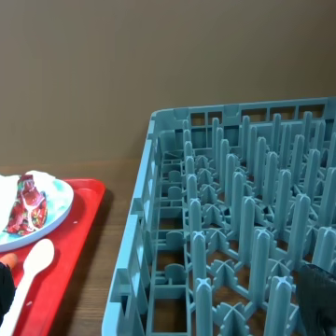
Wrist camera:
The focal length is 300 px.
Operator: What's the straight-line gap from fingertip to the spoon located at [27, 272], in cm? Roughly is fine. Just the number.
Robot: 31
